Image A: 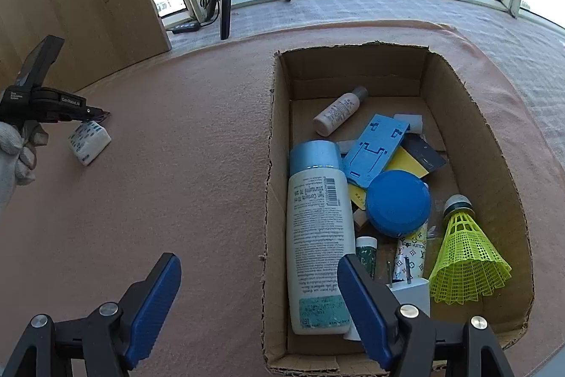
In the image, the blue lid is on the right.
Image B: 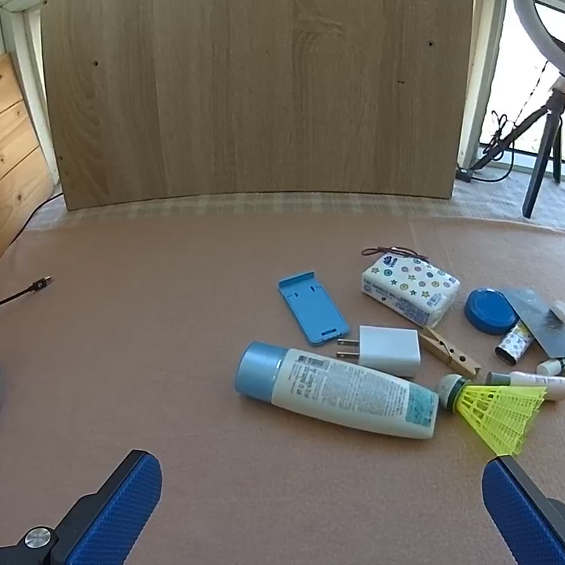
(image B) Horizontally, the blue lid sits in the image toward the right.
